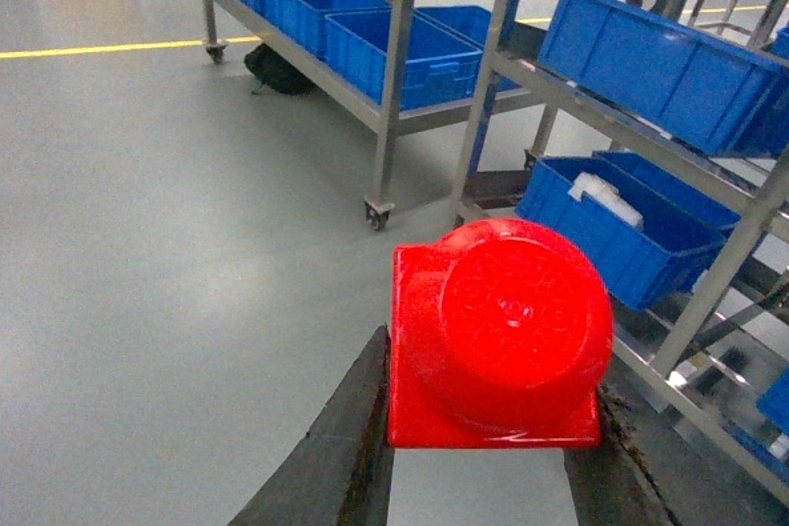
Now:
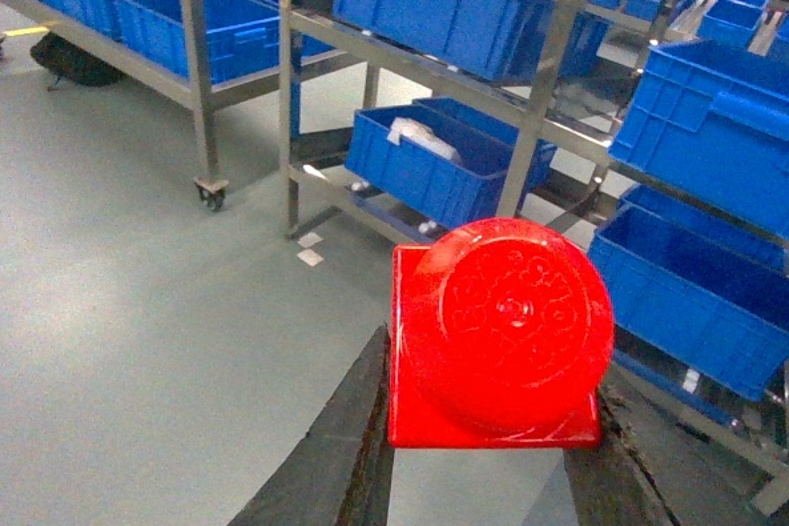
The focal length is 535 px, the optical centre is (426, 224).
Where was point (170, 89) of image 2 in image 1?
[359, 110]
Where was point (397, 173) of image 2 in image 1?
[571, 229]
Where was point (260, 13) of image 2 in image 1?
[454, 47]
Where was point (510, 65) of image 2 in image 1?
[736, 141]
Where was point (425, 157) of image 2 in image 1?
[607, 220]
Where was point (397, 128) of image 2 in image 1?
[580, 183]
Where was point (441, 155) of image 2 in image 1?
[625, 220]
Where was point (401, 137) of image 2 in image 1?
[583, 194]
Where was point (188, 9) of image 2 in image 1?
[394, 40]
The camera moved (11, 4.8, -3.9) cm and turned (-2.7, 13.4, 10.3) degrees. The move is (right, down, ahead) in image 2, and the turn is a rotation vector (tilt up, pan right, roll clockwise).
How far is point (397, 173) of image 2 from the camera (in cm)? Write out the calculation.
Match in image 1: (571, 229)
Lens distortion: small
Corrected for the turn = (571, 229) rotated by (2.7, -13.4, -10.3) degrees = (440, 190)
Parallax in x = 440 - 397 = 43 px
Pixels from centre = 440 - 426 = 14 px
Depth = (focal length · move right - pixels from centre · move ahead) / parallax = (535 · 11 - 14 · (-3.9)) / 43 = (5885 - (-54.6)) / 43 = 5939.6 / 43 = 138.1 cm
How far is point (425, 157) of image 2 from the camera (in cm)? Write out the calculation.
Match in image 1: (607, 220)
Lens distortion: small
Corrected for the turn = (607, 220) rotated by (2.7, -13.4, -10.3) degrees = (471, 176)
Parallax in x = 471 - 425 = 46 px
Pixels from centre = 471 - 426 = 45 px
Depth = (focal length · move right - pixels from centre · move ahead) / parallax = (535 · 11 - 45 · (-3.9)) / 46 = (5885 - (-175.5)) / 46 = 6060.5 / 46 = 131.8 cm
